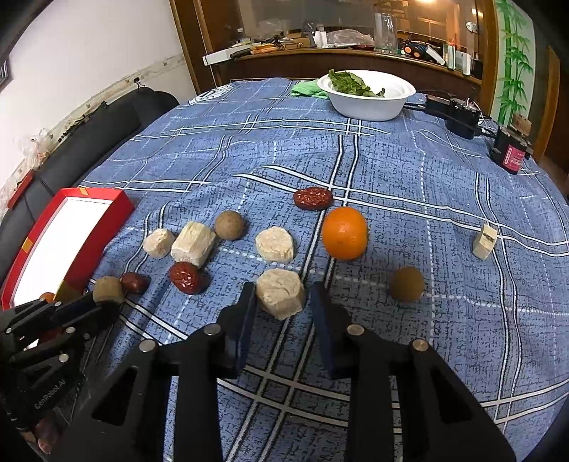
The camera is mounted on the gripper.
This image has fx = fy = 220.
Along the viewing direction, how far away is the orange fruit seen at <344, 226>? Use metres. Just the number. 0.115
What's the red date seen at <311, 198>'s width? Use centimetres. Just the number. 1.7
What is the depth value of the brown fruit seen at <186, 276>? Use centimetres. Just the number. 12.3
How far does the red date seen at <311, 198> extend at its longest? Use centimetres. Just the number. 2.8
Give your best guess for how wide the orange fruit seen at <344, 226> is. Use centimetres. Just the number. 2.6
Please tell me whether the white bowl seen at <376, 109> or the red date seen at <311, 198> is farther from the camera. white bowl
